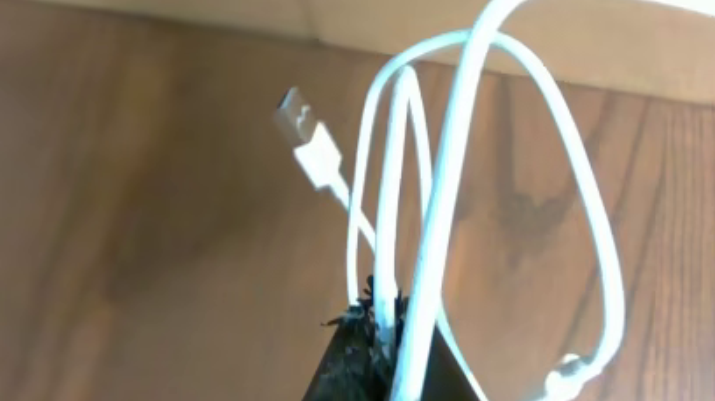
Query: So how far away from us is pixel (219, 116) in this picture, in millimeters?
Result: 347 millimeters
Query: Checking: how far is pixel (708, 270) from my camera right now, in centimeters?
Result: 28.8 centimeters
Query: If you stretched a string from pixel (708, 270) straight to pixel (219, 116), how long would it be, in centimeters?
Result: 28.4 centimeters
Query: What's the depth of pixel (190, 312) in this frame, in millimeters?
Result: 316 millimeters
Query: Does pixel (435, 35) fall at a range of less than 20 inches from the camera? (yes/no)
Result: yes
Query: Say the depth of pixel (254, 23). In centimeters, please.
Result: 34.9 centimeters
